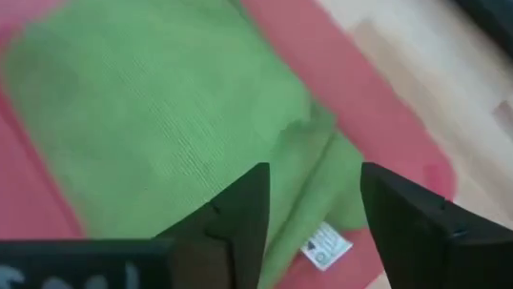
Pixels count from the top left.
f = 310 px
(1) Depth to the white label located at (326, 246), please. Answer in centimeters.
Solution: 17.4 cm or so.
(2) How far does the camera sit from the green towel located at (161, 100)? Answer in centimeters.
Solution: Looks like 18.8 cm.
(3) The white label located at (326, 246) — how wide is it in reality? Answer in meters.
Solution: 0.020 m, roughly.
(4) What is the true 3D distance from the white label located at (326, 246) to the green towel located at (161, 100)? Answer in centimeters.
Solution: My estimate is 13.0 cm.
